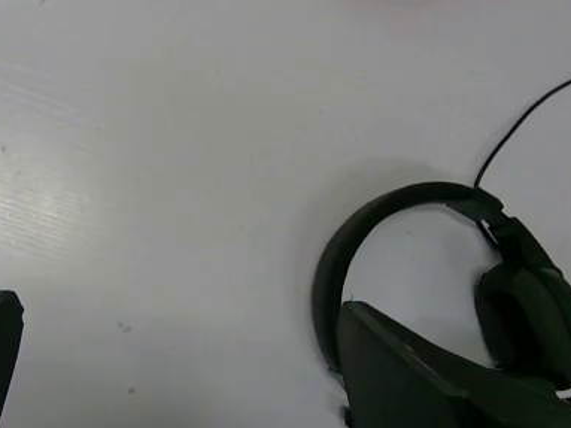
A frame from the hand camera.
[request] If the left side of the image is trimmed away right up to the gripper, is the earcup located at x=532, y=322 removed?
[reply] no
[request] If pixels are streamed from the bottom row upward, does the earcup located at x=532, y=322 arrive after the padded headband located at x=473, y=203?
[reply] no
